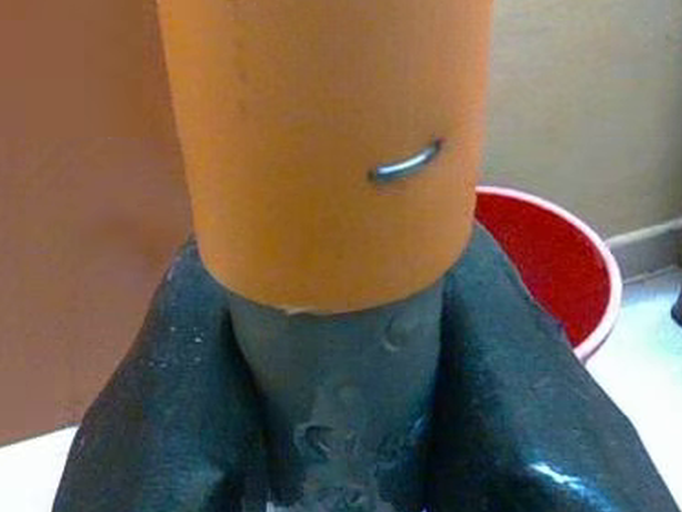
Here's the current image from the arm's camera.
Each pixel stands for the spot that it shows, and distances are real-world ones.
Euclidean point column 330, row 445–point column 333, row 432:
2 millimeters
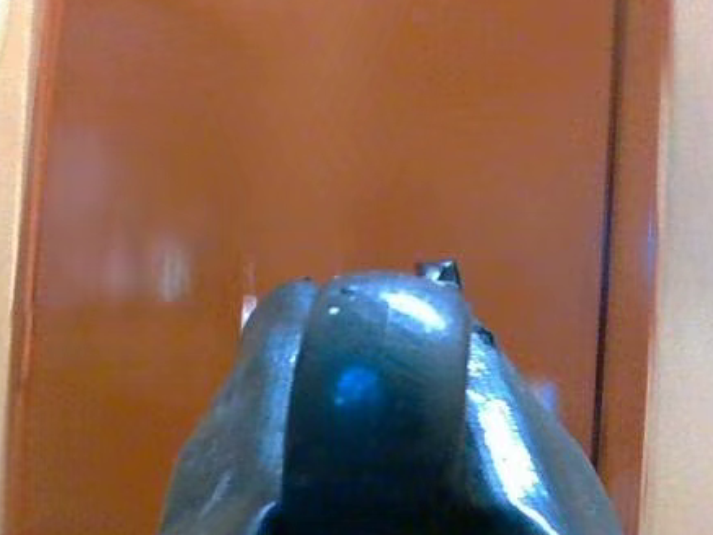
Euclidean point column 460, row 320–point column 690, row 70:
731 millimeters
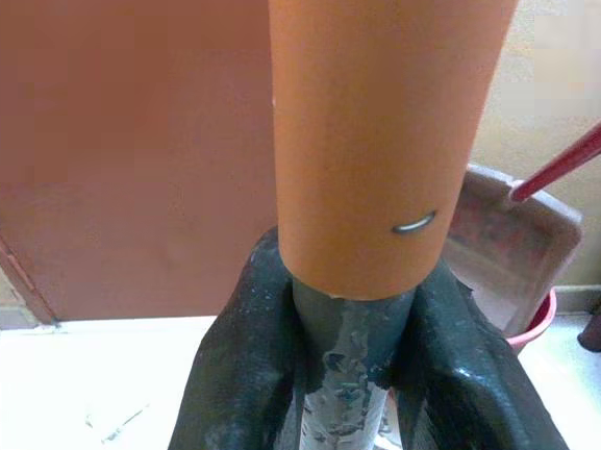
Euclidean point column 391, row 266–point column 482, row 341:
19 millimeters
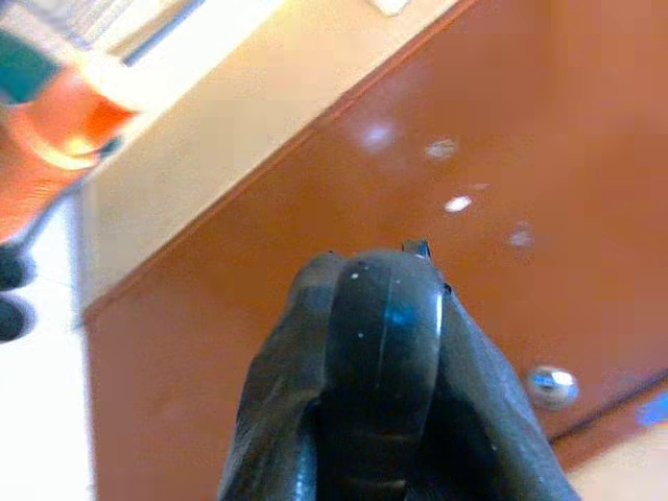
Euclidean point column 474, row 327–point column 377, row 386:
24 millimeters
